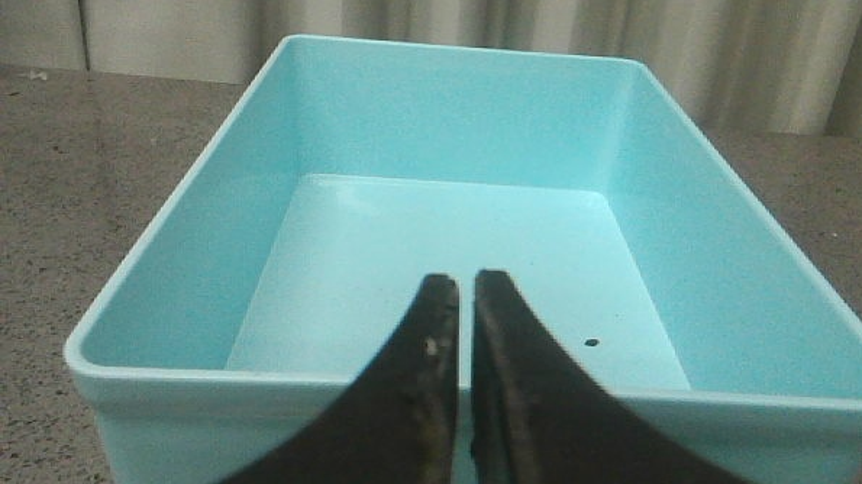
fingertips to the box located at x=371, y=165 along approach axis: 14.7 inches
L/R offset to the box located at x=371, y=165: left 2.4 inches
